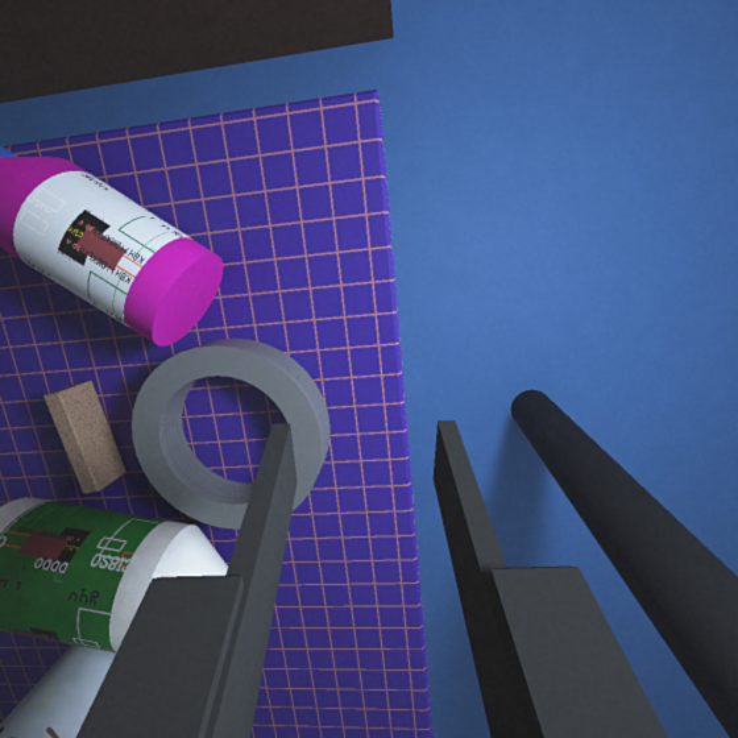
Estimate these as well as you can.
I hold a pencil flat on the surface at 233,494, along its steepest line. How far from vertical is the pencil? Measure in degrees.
0

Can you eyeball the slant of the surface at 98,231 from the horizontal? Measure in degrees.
29

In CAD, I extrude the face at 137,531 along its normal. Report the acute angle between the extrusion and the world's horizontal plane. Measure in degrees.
1

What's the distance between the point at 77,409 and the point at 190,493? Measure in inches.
3.2

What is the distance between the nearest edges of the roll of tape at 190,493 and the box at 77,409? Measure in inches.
1.2

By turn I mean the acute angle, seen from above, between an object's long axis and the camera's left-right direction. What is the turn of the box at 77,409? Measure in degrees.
77

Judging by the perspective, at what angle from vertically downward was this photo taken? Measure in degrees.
15

